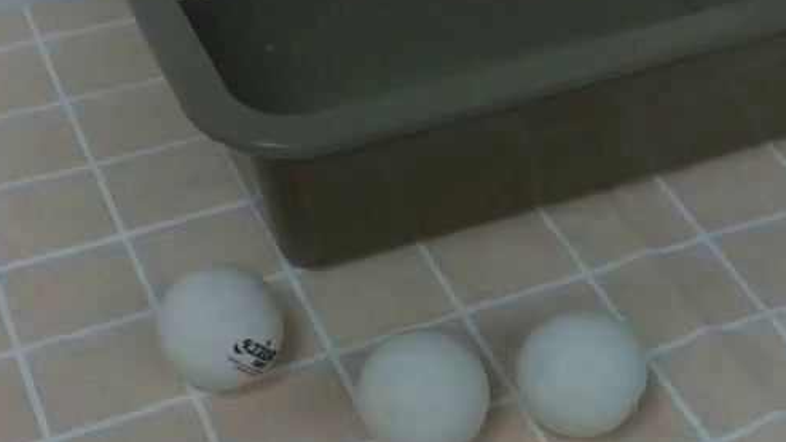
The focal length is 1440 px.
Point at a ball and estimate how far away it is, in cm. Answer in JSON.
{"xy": [421, 390], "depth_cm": 42.5}
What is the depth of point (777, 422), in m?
0.46
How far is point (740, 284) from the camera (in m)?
0.50
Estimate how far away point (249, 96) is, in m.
0.56
